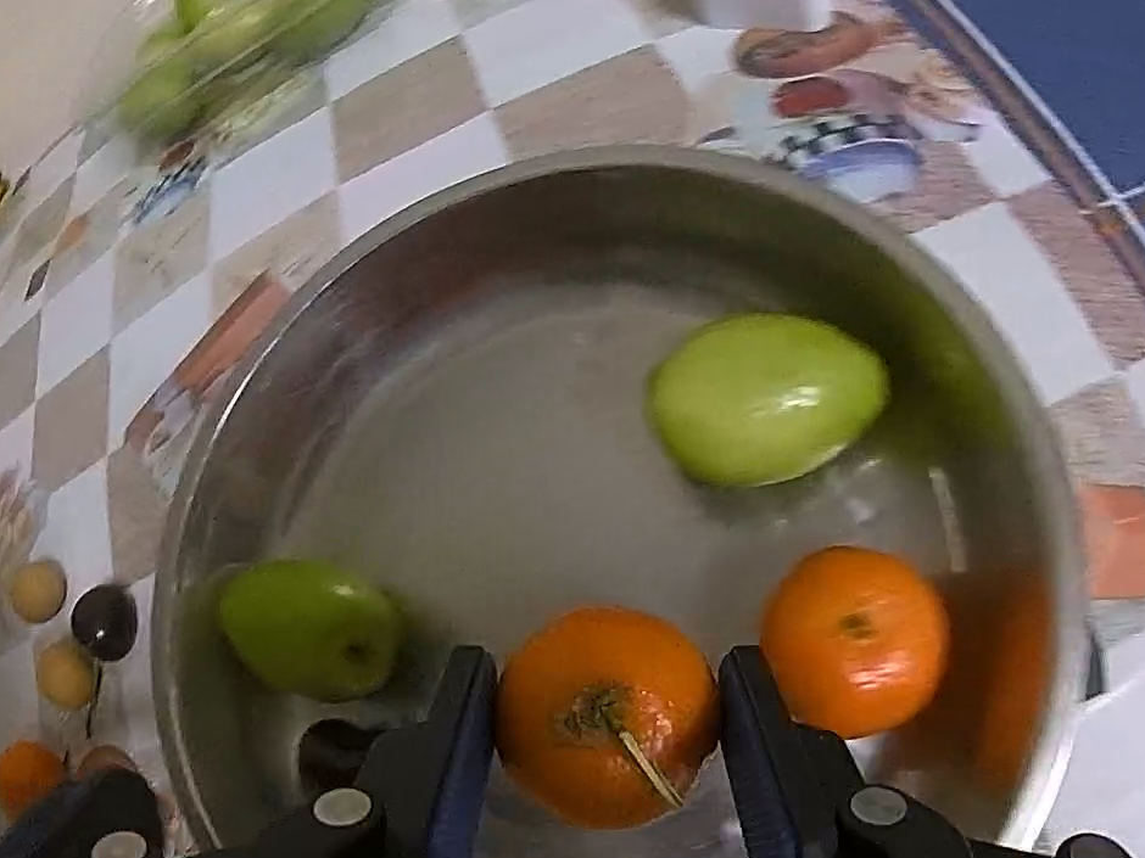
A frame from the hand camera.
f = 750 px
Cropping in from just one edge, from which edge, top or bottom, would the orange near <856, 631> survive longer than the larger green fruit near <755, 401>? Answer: Top
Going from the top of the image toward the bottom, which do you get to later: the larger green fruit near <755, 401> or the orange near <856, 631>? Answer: The orange
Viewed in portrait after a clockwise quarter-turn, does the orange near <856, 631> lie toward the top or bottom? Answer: Bottom
